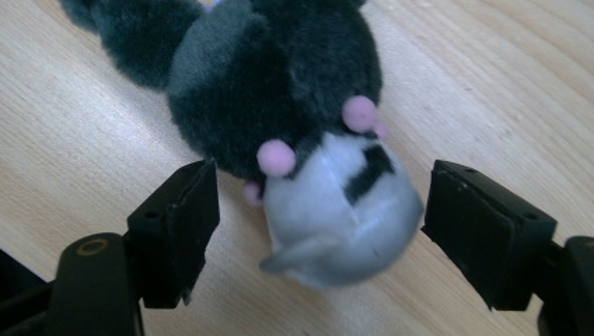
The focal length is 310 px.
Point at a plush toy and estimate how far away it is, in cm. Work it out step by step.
Pixel: (294, 119)
Endpoints: (198, 153), (366, 25)
Span in the image = sqrt((366 - 198)^2 + (153 - 25)^2) = 211 px
Physical span: about 5.5 cm
Depth = focal length * physical span / span in the image = 310 * 5.5 / 211 = 8.1 cm
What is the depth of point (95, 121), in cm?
12.8
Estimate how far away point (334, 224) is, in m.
0.083
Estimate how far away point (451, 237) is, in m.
0.085
